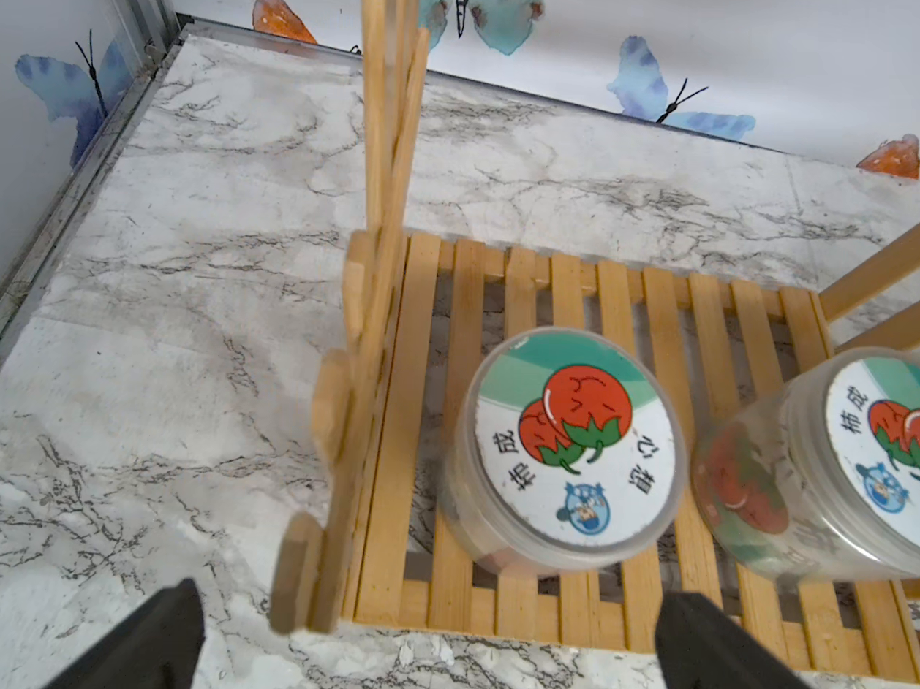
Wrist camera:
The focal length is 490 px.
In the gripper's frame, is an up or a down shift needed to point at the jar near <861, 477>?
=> Down.
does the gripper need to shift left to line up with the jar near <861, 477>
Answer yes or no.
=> No.
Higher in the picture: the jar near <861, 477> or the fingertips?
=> The jar near <861, 477>.
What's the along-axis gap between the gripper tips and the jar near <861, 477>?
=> ~6.7 cm.
